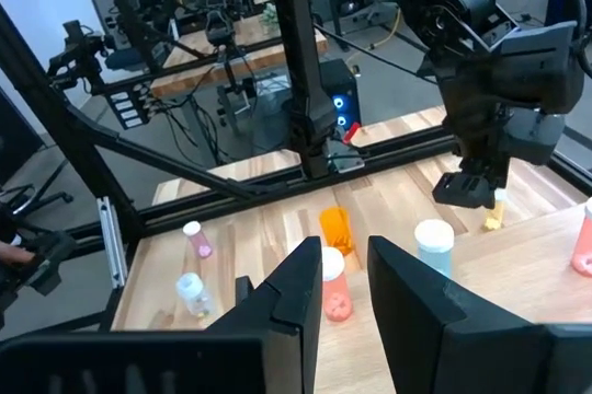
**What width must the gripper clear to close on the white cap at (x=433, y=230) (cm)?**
Around 2.7 cm.

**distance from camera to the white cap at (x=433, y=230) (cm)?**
Around 25.4 cm.

